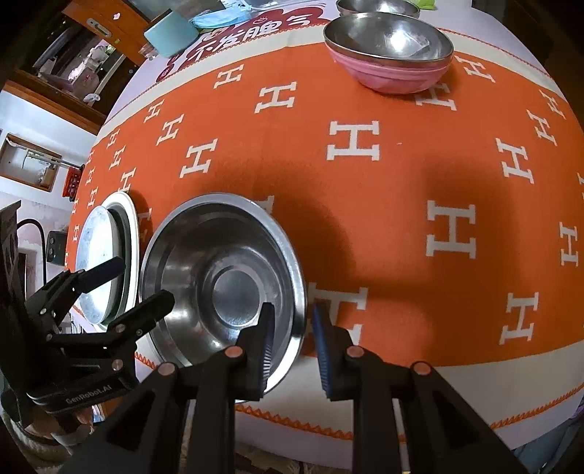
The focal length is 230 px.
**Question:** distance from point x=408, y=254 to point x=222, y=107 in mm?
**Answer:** about 268 millimetres

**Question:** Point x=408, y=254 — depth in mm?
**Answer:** about 149 millimetres

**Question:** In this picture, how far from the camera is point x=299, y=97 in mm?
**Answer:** about 198 millimetres

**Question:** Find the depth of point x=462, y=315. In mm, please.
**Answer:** about 129 millimetres

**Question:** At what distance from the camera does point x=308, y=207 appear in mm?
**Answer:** about 178 millimetres

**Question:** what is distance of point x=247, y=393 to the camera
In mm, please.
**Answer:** about 63 millimetres

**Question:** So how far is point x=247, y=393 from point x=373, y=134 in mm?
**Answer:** about 204 millimetres

